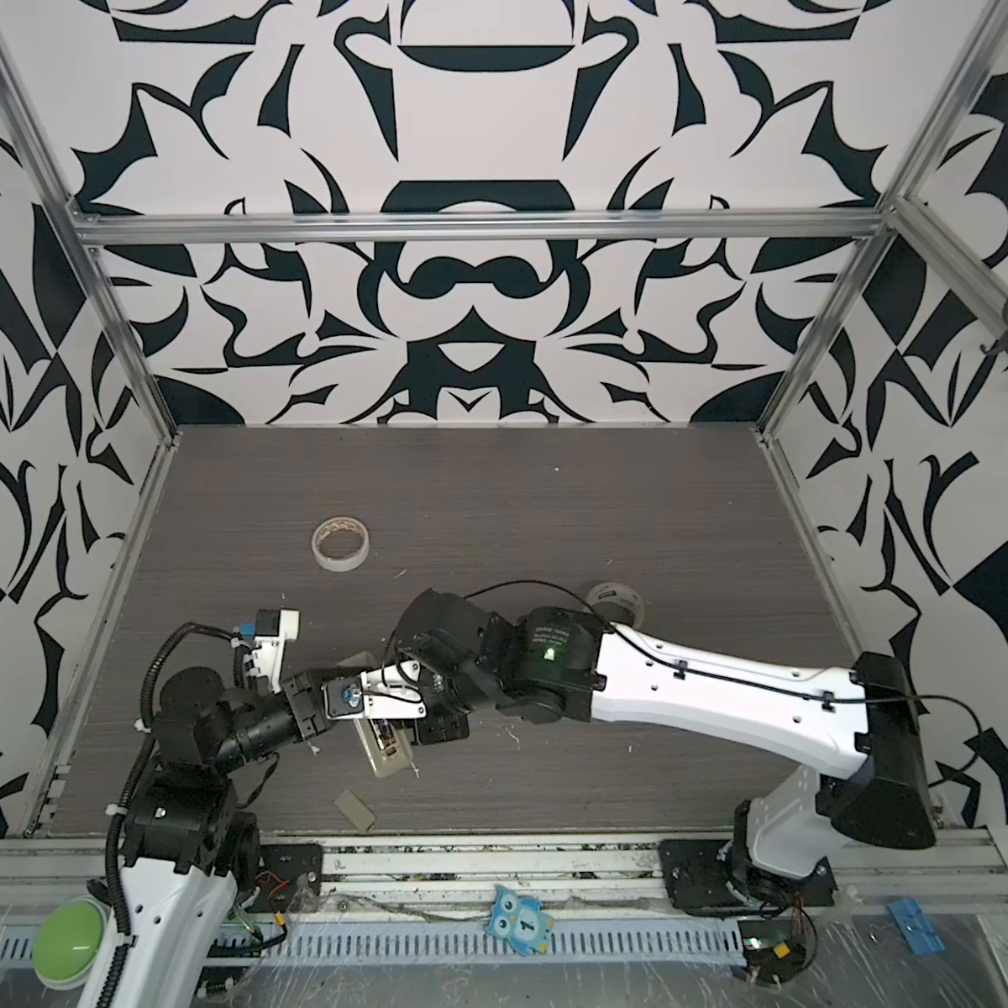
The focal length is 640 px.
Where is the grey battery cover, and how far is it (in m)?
(346, 801), 0.811 m
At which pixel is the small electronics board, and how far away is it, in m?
(774, 951), 0.716 m
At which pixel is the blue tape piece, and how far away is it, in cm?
(908, 914), 71.4 cm
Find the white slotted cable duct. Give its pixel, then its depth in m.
(718, 942), 0.718 m
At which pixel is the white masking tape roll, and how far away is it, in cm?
(339, 543), 105.2 cm
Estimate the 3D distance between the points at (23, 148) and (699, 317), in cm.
104.1
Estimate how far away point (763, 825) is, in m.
0.623
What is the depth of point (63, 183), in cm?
89.5
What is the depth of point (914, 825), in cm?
42.7
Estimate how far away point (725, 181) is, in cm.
91.4
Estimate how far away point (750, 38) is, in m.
0.785
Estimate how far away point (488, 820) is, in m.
0.801
